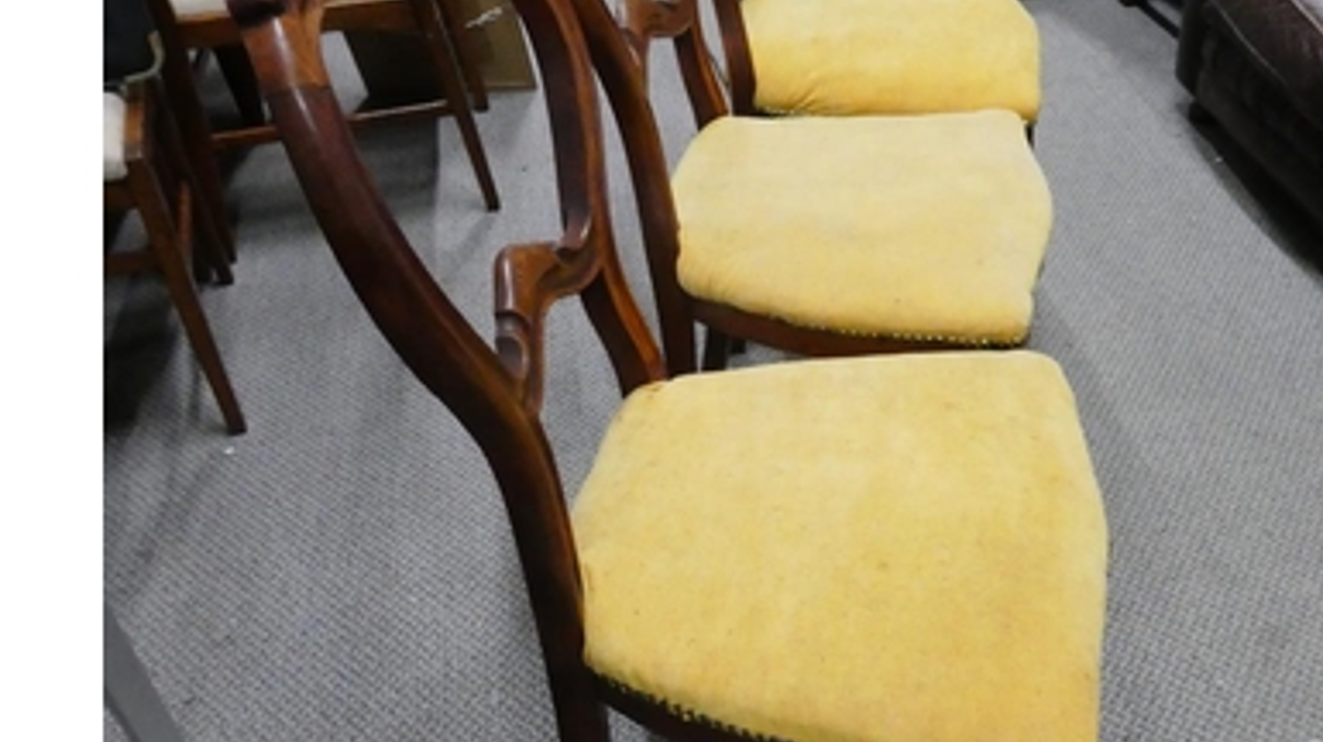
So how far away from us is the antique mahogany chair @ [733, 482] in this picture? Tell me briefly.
Approximately 1.09 meters.
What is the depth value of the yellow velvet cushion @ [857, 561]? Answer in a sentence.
The yellow velvet cushion @ [857, 561] sits about 1.02 meters away.
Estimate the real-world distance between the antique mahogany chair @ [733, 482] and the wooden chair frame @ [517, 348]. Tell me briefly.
Around 0.21 meters, point to point.
